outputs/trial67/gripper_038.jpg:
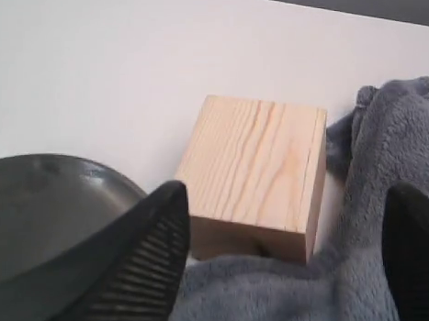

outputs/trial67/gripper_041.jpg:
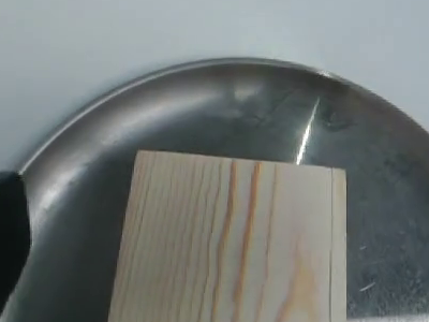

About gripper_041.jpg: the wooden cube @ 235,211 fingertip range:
64 millimetres
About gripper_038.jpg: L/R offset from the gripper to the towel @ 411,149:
82 millimetres right
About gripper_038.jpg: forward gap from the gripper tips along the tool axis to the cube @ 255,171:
117 millimetres
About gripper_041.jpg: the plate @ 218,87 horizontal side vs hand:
left
